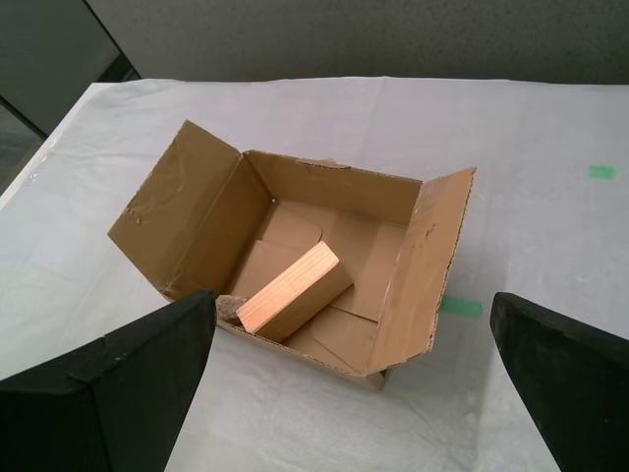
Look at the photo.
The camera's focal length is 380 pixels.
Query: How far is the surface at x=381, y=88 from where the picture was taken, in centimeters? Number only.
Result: 62.8
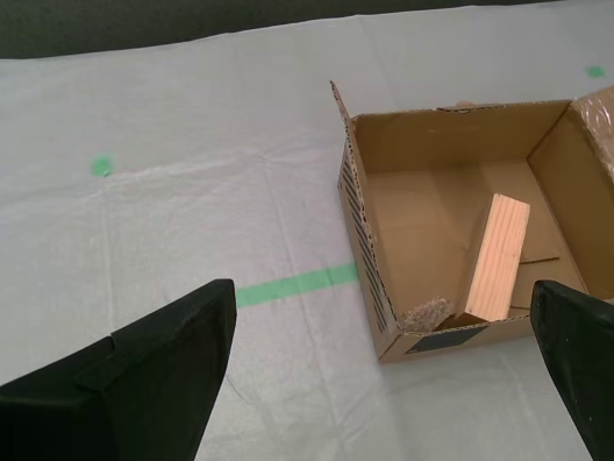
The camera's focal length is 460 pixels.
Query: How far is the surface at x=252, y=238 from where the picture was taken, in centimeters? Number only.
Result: 47.0
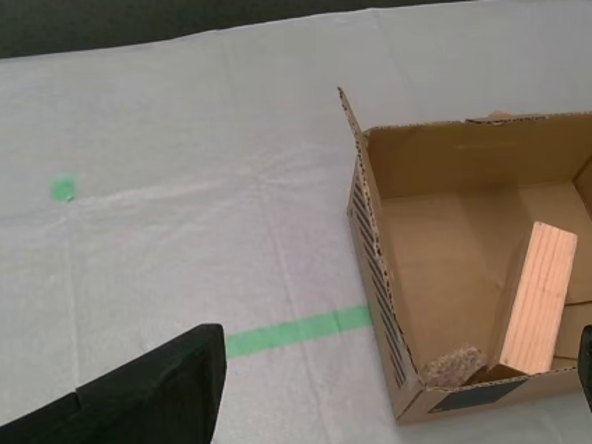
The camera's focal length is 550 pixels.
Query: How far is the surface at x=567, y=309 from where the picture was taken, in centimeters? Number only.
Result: 44.7
